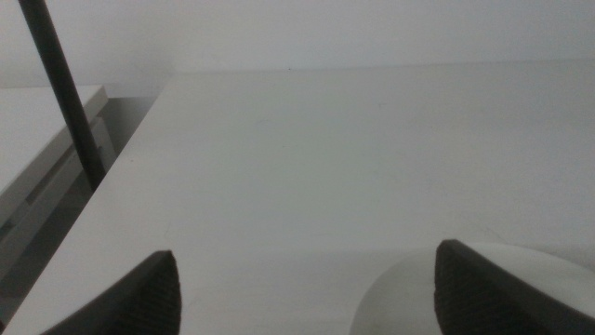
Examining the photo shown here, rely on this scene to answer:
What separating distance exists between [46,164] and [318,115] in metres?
0.30

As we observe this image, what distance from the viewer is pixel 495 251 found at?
0.27 m

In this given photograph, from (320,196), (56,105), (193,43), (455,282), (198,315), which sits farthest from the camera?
(193,43)

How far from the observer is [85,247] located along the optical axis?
32.5cm

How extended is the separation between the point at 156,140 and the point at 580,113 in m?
0.47

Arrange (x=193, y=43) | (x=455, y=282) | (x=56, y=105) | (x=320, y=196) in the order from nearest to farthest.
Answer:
(x=455, y=282), (x=320, y=196), (x=56, y=105), (x=193, y=43)

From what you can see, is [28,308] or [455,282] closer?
[455,282]

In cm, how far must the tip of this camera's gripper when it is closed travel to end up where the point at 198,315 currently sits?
17.4

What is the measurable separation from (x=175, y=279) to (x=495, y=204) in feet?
0.98

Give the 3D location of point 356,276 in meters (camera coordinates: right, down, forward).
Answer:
(0.037, 0.072, 0.285)

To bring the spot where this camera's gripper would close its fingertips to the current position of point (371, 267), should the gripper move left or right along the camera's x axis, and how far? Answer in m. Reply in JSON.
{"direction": "right", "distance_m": 0.044}

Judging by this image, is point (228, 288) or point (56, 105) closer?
point (228, 288)

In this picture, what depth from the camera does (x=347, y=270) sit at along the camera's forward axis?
0.29 m

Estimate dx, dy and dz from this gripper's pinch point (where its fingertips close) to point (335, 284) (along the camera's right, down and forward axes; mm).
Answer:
(18, 48, 162)

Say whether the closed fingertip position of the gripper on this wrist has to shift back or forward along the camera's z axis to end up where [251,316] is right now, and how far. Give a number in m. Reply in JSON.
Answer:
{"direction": "forward", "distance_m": 0.144}

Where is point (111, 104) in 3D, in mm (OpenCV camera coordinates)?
(-295, -101, 652)

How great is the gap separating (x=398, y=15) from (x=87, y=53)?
1.445 feet

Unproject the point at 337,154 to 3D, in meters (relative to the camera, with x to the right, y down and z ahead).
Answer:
(0.036, -0.016, 0.421)

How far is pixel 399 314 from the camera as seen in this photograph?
25.7 cm

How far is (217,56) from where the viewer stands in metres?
0.61

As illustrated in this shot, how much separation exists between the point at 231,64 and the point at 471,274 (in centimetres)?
56.5

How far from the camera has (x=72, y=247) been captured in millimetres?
325

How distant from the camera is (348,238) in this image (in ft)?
1.04

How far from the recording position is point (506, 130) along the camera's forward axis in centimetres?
44.3

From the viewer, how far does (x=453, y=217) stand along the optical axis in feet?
1.09

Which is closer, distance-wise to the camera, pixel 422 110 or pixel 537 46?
pixel 422 110
